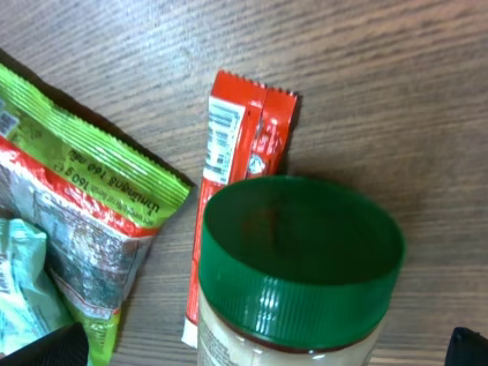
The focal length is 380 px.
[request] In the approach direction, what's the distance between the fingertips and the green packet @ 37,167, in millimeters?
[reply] around 92 mm
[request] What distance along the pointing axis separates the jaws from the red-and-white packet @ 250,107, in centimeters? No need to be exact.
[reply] around 7 cm
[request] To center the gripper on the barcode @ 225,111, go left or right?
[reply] left
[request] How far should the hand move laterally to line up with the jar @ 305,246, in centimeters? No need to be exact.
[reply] 1 cm to the right
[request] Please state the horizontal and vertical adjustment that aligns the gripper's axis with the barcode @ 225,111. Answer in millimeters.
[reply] 16 mm to the left and 44 mm up
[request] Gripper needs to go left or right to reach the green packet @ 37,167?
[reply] left
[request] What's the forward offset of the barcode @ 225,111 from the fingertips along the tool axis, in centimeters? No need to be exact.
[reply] around 8 cm
